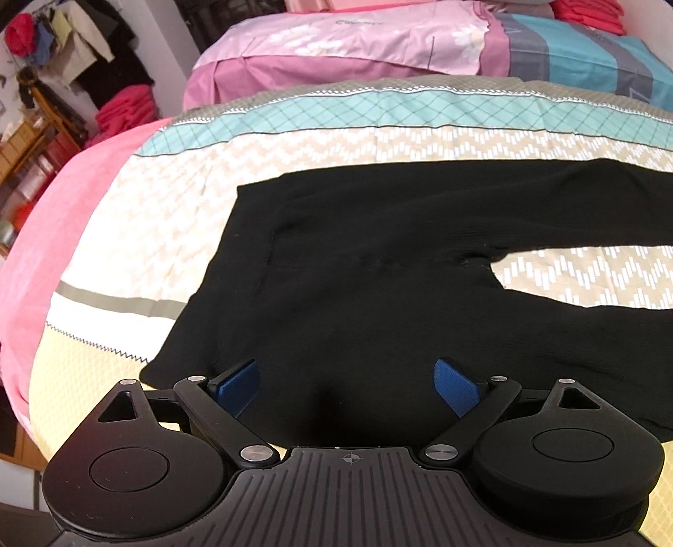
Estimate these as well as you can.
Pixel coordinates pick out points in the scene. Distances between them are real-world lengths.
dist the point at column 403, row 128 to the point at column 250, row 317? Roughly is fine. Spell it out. Thirty centimetres.
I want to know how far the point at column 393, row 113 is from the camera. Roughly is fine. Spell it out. Thirty-eight centimetres.
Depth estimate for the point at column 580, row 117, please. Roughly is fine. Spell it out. Thirty-one centimetres.
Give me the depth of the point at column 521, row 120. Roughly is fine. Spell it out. Thirty-three centimetres.
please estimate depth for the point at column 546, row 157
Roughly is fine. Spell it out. Thirty centimetres.
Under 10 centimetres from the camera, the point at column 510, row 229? No.
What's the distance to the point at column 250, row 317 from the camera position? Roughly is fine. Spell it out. Twenty-six centimetres.
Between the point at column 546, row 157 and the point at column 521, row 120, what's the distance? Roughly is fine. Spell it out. Eight centimetres.
